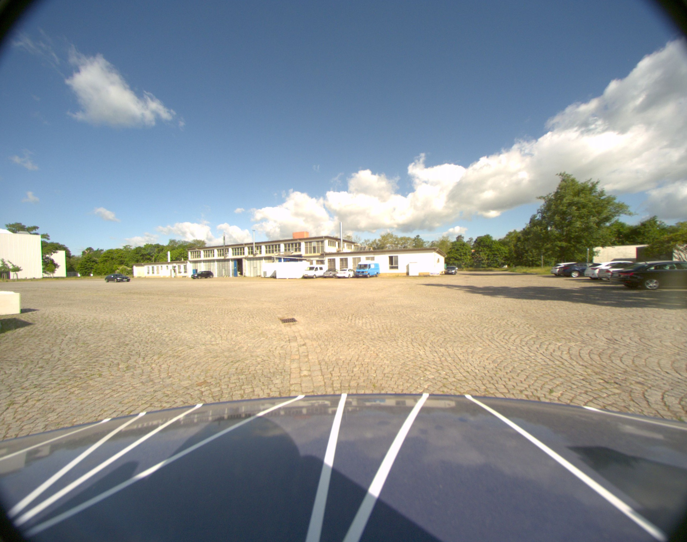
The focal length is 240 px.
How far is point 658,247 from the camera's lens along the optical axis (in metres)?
21.7

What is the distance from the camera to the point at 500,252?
241ft

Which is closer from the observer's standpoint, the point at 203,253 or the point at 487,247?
the point at 203,253

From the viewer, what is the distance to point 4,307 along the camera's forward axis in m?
9.02

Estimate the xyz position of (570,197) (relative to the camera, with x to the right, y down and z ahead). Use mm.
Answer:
(26582, -8949, 28413)

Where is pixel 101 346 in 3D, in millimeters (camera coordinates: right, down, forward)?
(-5430, 1623, 5372)

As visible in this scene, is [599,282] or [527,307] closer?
[527,307]

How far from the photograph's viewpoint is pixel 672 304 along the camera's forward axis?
339 inches

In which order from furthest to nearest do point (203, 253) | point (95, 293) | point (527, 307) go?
point (203, 253)
point (95, 293)
point (527, 307)

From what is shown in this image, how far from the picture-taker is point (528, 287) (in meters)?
16.3

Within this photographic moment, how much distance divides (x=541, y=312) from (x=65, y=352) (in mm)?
12487

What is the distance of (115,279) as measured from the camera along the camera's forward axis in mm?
39510

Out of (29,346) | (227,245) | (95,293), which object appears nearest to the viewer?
(29,346)

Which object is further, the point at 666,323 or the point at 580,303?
the point at 580,303

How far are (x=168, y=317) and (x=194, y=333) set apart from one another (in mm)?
3484

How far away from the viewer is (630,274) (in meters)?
12.7

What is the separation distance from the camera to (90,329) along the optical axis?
714cm

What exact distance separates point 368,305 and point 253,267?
4756cm

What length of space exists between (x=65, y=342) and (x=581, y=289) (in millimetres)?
22384

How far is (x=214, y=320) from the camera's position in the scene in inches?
326

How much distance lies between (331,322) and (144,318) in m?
6.80

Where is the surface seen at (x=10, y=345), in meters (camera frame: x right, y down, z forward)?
(-7.74, 1.67, 5.59)

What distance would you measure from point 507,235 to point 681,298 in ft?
247
